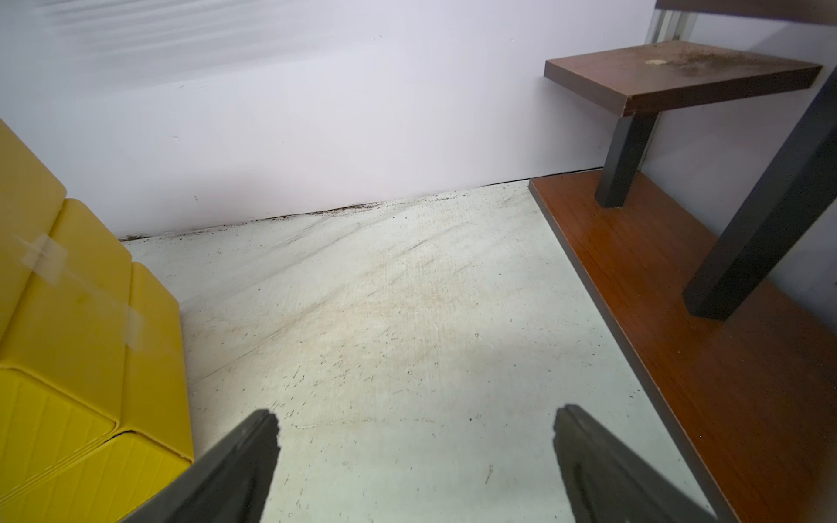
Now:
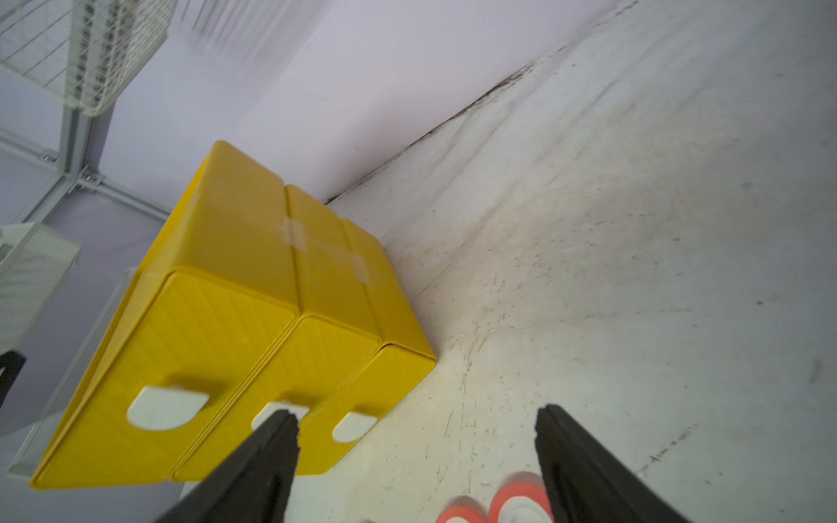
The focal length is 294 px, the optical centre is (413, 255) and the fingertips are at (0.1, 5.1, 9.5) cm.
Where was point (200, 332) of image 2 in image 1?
out of view
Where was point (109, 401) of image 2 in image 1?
out of view
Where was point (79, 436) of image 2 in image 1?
out of view
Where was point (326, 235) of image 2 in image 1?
[102, 275]
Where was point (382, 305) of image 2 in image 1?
[144, 379]
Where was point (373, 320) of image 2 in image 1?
[120, 395]
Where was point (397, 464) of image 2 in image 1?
out of view
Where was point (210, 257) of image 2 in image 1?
out of view
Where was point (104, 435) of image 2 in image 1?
out of view
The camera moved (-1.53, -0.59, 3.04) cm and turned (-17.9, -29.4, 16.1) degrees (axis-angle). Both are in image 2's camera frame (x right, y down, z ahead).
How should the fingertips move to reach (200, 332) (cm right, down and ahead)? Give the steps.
Match in image 1: out of view, so can't triangulate
Depth by eye: about 17.0 cm
Right of the camera: about -12.4 cm
Down from the camera: about 4.2 cm
Offset = (right, down, depth) - fingertips = (-12.4, 4.2, 17.0) - (0.1, 5.1, 9.5) = (-12.5, -0.9, 7.5) cm
Would the fingertips close on that exact spot? no
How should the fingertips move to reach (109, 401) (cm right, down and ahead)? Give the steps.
Match in image 1: out of view, so can't triangulate
Depth by eye: about 17.1 cm
Right of the camera: about -17.8 cm
Down from the camera: about 8.0 cm
Offset = (right, down, depth) - fingertips = (-17.8, 8.0, 17.1) - (0.1, 5.1, 9.5) = (-17.9, 2.9, 7.6) cm
Would the fingertips close on that exact spot? no
